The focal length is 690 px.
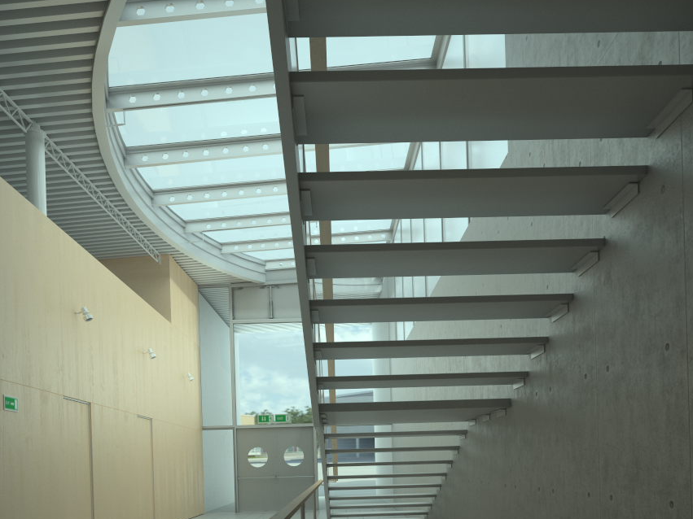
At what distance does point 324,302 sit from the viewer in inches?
160

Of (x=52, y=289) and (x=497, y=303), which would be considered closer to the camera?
(x=497, y=303)

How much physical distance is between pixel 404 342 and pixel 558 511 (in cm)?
145

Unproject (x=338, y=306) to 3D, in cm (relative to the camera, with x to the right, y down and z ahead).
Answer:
(-5, 26, 405)

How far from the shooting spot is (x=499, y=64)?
635 cm

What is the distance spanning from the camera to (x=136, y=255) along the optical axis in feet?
48.5

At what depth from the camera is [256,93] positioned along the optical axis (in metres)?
9.70

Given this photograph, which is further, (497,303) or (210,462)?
(210,462)

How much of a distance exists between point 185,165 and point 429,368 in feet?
17.1

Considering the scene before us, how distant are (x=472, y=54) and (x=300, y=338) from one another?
10878 millimetres

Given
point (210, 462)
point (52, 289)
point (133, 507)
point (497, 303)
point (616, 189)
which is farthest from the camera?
point (210, 462)

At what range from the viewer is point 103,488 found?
932 centimetres

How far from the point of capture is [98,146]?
10004 millimetres

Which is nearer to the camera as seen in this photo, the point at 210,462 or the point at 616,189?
the point at 616,189

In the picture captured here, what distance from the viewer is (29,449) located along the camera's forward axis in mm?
7232

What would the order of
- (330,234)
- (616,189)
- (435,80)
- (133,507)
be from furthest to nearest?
(133,507) → (330,234) → (616,189) → (435,80)

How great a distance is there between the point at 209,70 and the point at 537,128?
22.8 feet

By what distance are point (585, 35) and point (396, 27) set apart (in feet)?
5.93

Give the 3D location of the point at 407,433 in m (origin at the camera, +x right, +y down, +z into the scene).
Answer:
(0.64, 1.77, 7.08)

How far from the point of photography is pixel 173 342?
572 inches

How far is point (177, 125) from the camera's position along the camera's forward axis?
10708 millimetres

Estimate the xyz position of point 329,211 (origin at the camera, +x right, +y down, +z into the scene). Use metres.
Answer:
(-0.08, -0.21, 3.55)

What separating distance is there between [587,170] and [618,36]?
2.71ft
